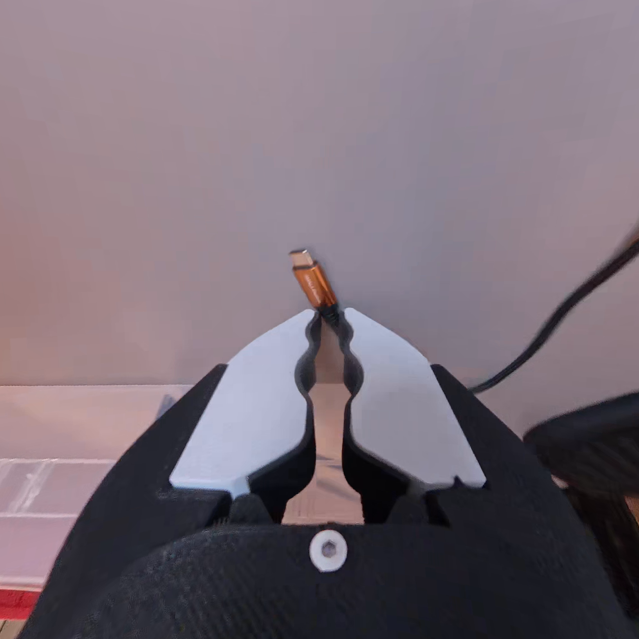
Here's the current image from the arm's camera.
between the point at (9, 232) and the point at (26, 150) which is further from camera point at (9, 232)
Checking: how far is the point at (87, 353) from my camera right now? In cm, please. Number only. 18.6
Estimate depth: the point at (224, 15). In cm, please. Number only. 8.0
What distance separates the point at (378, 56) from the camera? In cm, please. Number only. 8.3
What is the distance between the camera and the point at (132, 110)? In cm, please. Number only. 9.6
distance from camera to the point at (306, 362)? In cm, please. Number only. 10.2
